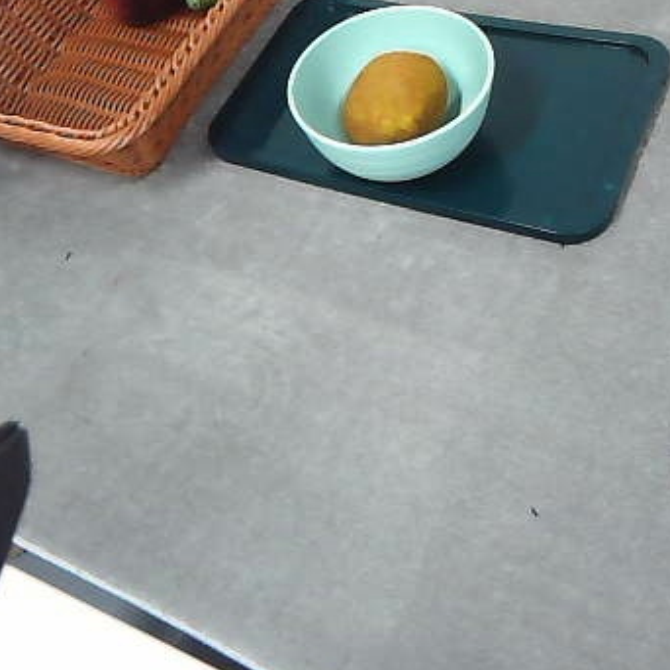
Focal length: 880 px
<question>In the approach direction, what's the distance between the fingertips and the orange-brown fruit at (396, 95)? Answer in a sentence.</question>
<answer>Along the gripper's pointing direction, the orange-brown fruit at (396, 95) lies ahead of the fingertips by 0.402 m.</answer>
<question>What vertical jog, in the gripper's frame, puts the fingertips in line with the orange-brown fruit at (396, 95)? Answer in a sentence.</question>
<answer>The TCP, moving up or down in the gripper's frame to center on the orange-brown fruit at (396, 95), needs to go 0.036 m down.</answer>
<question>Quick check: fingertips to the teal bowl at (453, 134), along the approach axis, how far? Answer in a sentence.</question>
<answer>The gripper's remaining advance to be level with the teal bowl at (453, 134) is 0.363 m.</answer>
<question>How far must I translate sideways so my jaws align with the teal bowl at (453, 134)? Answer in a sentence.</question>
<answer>To be in line with the teal bowl at (453, 134), the fingertips should slide 0.055 m to the right.</answer>
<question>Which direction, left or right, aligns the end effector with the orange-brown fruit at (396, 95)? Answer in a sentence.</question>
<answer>The orange-brown fruit at (396, 95) lies to the gripper's right.</answer>
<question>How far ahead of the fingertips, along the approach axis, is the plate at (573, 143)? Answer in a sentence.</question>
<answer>Counting only the direction the gripper points, the plate at (573, 143) is ahead of the jaw tips by 0.400 m.</answer>
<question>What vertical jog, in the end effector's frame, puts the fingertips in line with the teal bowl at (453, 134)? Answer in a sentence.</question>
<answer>The gripper's vertical error to the teal bowl at (453, 134), expressed in its own frame, is 0.050 m down.</answer>
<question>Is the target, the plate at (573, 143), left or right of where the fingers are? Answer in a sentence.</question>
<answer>To line up with the plate at (573, 143), the gripper must shift right.</answer>
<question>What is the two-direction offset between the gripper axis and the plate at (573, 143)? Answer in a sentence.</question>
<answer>In the tool frame, pointing the fingers straight at the plate at (573, 143) calls for a shift of 0.130 m to the right and 0.065 m down.</answer>
